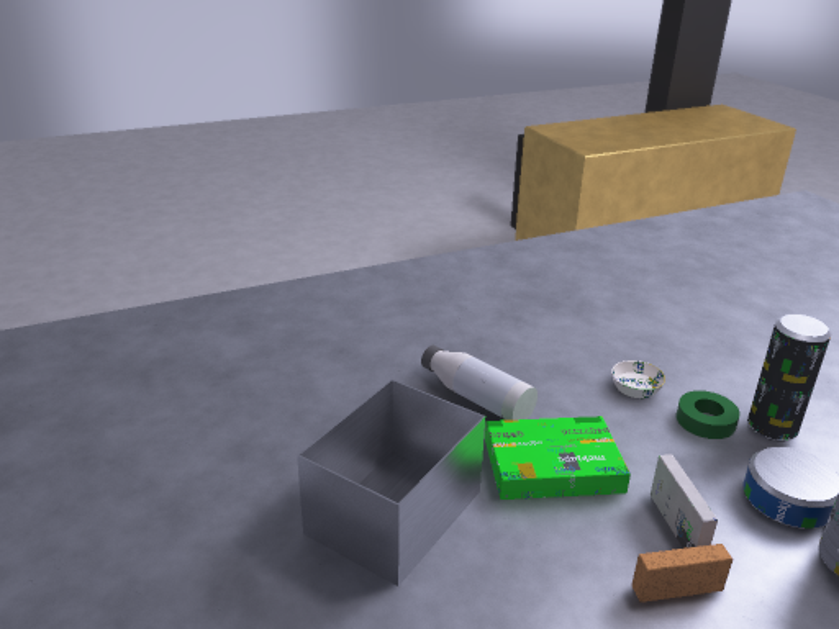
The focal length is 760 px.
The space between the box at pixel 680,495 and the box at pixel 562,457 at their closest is 0.9 inches.
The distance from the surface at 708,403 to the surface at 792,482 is 6.2 inches.
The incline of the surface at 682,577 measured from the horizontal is 90°.
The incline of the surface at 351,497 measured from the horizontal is 90°.
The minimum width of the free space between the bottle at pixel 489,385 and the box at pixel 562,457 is 0.4 inches.
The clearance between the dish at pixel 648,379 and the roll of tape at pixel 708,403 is 1.1 inches.
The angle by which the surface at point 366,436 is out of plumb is 0°.
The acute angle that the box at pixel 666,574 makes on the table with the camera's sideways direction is 10°.
